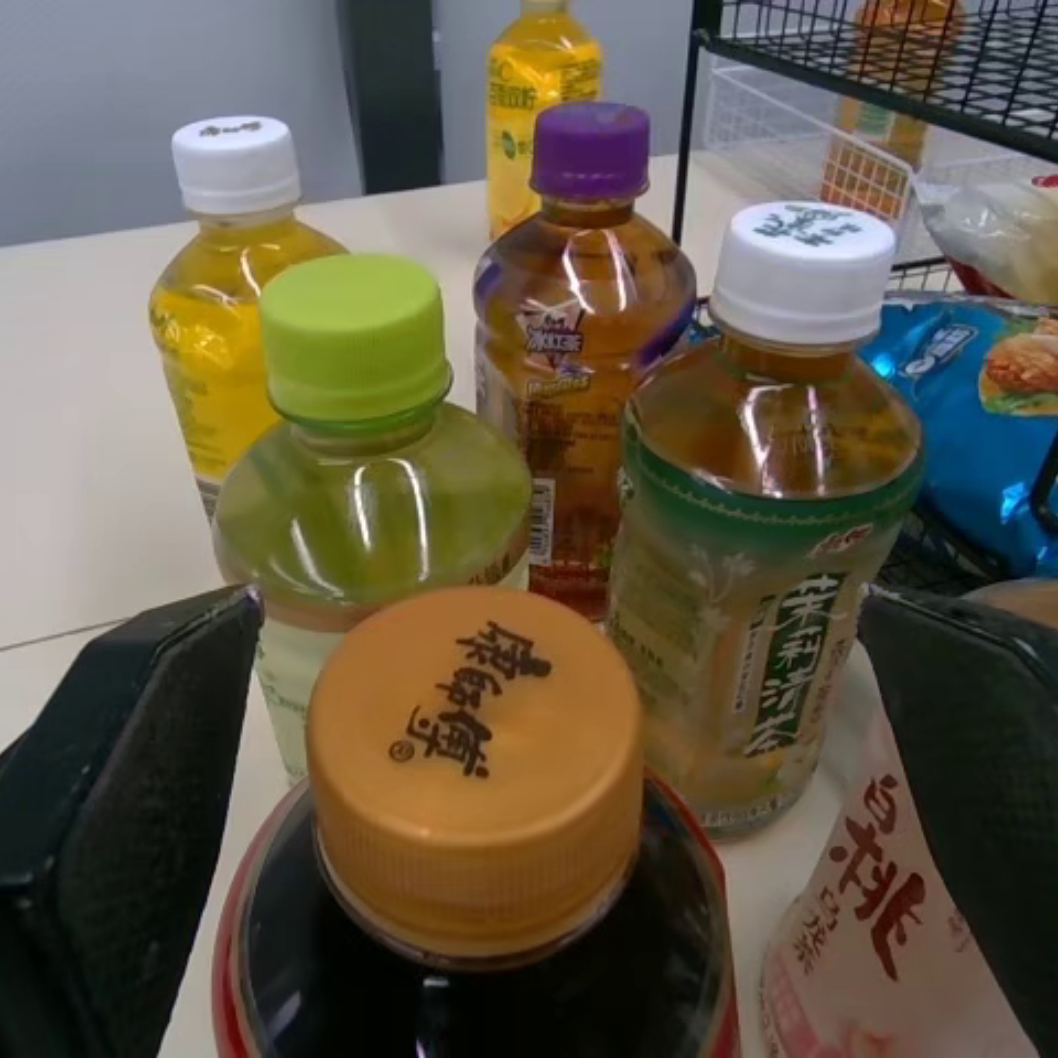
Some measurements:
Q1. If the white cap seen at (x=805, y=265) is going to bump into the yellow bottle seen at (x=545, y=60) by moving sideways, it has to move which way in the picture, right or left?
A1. left

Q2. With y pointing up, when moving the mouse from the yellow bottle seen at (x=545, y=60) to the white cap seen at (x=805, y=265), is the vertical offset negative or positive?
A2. negative

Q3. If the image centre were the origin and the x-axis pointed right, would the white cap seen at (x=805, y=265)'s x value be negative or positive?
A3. positive

